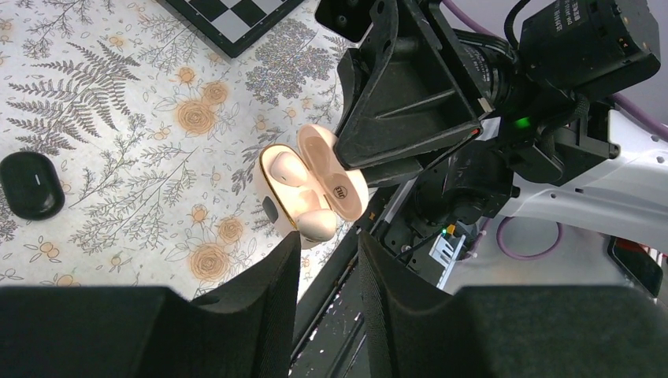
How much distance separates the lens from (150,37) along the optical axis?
40.4cm

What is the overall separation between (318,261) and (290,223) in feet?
0.89

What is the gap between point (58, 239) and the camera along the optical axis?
0.32 m

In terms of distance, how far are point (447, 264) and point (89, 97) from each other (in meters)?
0.49

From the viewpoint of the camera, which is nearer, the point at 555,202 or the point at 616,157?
the point at 616,157

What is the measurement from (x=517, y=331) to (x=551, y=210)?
1.315 ft

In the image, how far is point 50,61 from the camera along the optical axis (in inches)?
13.96

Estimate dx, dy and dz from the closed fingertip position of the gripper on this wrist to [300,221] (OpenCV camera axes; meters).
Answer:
(-0.014, -0.005, 0.008)

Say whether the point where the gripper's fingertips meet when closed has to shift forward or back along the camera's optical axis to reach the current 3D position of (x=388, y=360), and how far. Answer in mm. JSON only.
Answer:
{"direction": "back", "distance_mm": 85}

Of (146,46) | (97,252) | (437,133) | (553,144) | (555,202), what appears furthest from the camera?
(146,46)

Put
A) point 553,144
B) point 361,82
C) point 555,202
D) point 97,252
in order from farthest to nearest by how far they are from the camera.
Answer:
1. point 555,202
2. point 97,252
3. point 553,144
4. point 361,82

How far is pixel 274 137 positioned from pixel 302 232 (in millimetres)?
299

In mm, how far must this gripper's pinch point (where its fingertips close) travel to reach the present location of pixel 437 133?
76

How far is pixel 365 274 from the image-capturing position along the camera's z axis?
106 millimetres

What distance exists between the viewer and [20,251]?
30.6 cm

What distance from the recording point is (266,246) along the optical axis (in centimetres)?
39.9

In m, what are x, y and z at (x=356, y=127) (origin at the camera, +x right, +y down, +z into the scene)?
(0.010, -0.031, 0.164)

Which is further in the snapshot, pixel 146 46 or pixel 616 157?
pixel 146 46

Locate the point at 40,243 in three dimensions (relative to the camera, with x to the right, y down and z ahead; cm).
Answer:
(-27.6, 4.8, 31.4)

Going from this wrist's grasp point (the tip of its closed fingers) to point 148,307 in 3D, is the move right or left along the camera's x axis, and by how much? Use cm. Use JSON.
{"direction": "left", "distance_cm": 1.6}

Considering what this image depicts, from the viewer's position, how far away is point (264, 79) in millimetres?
452

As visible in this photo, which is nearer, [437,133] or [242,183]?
[437,133]

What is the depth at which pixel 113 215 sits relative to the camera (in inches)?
13.50

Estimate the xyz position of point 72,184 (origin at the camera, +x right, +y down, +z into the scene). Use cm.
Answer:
(-26.4, -0.8, 33.5)

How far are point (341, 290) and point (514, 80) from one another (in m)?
0.30

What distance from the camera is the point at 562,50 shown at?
0.685ft

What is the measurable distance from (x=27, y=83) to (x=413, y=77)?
0.39 meters
